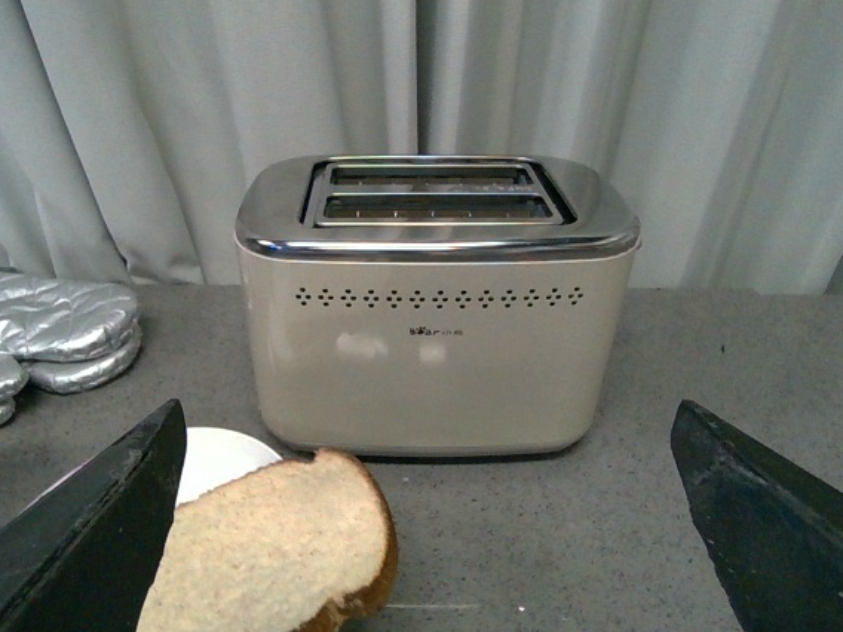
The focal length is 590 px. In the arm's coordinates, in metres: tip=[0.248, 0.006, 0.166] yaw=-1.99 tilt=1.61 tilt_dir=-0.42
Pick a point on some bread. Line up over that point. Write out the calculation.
Bread: at (278, 543)
Going straight down, the gripper lands: below the image
Offset right in the image ≈ -0.058 m
Offset up in the image ≈ 0.116 m
Image right, in the arm's axes = (cos(yaw), sin(yaw)) = (cos(-1.99), sin(-1.99)) = (-0.407, -0.913)
Image up, in the arm's axes = (-sin(yaw), cos(yaw)) = (0.913, -0.407)
Move = offset right × image right + offset up × image up = -0.058 × (-0.407, -0.913) + 0.116 × (0.913, -0.407) = (0.130, 0.006) m
Target = tip + move = (0.248, 0.006) + (0.130, 0.006) = (0.378, 0.012) m
Distance to move = √(0.130² + 0.006²) = 0.130 m
Already lined up (within 0.02 m)? 0.130 ≥ 0.02, so no
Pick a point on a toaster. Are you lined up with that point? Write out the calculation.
Toaster: at (435, 321)
Going straight down, the gripper lands: below the image
Offset right in the image ≈ 0.028 m
Offset up in the image ≈ 0.228 m
Image right, in the arm's axes = (cos(yaw), sin(yaw)) = (cos(-1.99), sin(-1.99)) = (-0.407, -0.913)
Image up, in the arm's axes = (-sin(yaw), cos(yaw)) = (0.913, -0.407)
Move = offset right × image right + offset up × image up = 0.028 × (-0.407, -0.913) + 0.228 × (0.913, -0.407) = (0.197, -0.118) m
Target = tip + move = (0.248, 0.006) + (0.197, -0.118) = (0.445, -0.112) m
Distance to move = √(0.197² + (-0.118)²) = 0.230 m
Lined up (within 0.02 m)? 0.230 ≥ 0.02, so no
